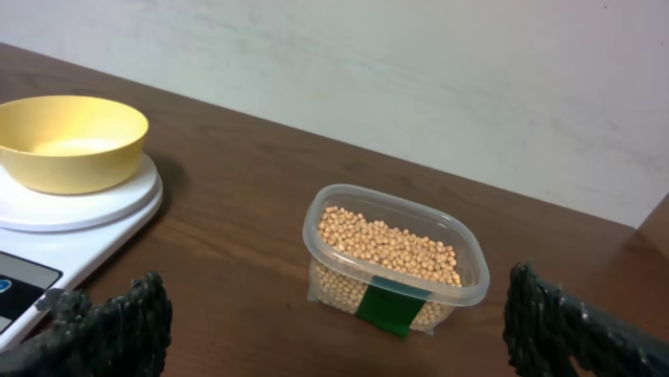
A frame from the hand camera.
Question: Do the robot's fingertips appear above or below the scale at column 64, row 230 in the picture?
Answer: The robot's fingertips appear below the scale at column 64, row 230 in the picture.

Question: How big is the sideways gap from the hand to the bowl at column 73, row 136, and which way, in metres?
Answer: The side offset from the fingertips to the bowl at column 73, row 136 works out to 0.254 m to the left.

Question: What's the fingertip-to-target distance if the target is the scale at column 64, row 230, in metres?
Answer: Measured at the fingertips, my distance to the scale at column 64, row 230 is 0.270 m.

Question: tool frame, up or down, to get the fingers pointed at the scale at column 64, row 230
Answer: To aim directly at the scale at column 64, row 230, the end effector must shift, in its own frame, down.

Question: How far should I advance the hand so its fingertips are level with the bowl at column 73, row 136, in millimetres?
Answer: Along the gripper's pointing direction, the bowl at column 73, row 136 lies ahead of the fingertips by 246 mm.

